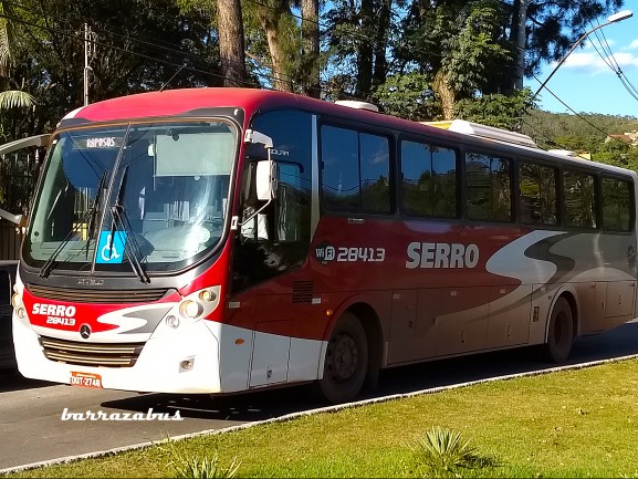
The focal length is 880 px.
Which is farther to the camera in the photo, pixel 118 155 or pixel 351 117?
pixel 351 117

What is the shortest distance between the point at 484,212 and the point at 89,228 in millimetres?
6280

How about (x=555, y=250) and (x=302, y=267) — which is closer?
(x=302, y=267)

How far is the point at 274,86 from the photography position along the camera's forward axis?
24.2 m

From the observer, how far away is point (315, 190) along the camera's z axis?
9.51 metres

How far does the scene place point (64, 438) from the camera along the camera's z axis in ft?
26.7

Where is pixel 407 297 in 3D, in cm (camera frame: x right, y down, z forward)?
(111, 72, 1103)

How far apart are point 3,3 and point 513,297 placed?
533 inches

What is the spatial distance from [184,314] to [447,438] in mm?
2773

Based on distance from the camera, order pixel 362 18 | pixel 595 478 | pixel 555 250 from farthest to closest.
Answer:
1. pixel 362 18
2. pixel 555 250
3. pixel 595 478

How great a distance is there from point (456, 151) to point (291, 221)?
4.07 m

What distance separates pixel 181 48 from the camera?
32.1 m

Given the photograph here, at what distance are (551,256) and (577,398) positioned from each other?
15.8 ft

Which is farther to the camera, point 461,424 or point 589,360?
point 589,360

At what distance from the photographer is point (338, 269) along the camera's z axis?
9.77 m

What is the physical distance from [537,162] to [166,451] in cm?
949

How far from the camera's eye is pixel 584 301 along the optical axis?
51.7 ft

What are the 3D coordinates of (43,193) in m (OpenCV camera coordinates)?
(-2.90, -0.49, 9.24)

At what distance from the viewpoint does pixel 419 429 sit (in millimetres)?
8045

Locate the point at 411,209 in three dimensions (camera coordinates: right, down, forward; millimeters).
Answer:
(1183, -380, 11200)

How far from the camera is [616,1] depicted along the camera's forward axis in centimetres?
3568

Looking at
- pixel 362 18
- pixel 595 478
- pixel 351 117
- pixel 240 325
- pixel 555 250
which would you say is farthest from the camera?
pixel 362 18

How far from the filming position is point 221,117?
8615 mm
